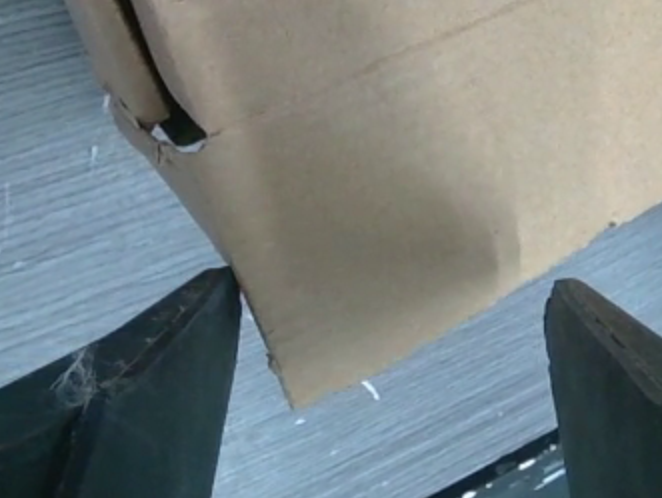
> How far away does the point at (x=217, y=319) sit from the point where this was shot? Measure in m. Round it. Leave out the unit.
0.13
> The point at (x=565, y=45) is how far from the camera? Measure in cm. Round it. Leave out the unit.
14
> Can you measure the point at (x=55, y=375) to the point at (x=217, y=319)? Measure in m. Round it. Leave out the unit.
0.04
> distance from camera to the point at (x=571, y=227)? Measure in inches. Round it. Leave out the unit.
6
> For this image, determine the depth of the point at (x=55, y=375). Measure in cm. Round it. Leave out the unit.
10
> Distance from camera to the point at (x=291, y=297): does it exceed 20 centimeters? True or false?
false
